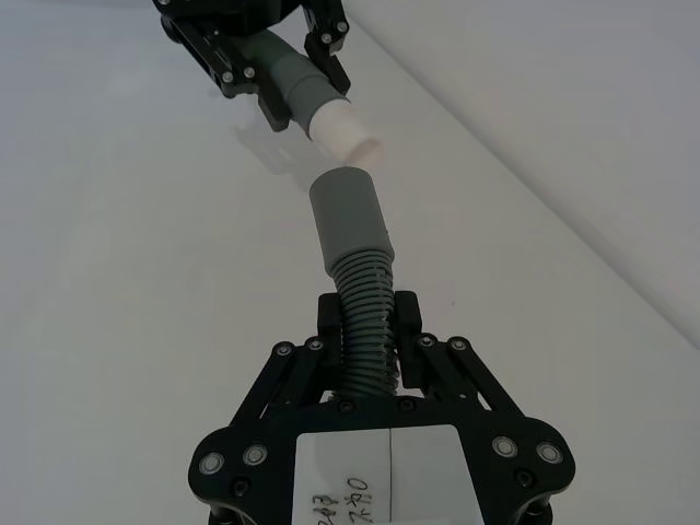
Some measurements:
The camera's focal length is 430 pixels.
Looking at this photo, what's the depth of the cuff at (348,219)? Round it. 0.17 metres
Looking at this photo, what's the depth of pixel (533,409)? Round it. 0.24 metres
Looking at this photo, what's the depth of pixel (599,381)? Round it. 0.26 metres
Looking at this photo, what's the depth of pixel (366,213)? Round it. 0.17 metres
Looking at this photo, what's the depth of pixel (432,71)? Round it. 0.42 metres
